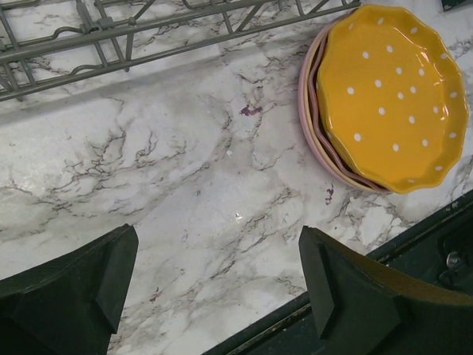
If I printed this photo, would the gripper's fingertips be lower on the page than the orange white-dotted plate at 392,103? yes
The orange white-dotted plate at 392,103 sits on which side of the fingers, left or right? right
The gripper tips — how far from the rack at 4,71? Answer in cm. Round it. 23 cm
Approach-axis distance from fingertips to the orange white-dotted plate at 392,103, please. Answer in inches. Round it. 8 in
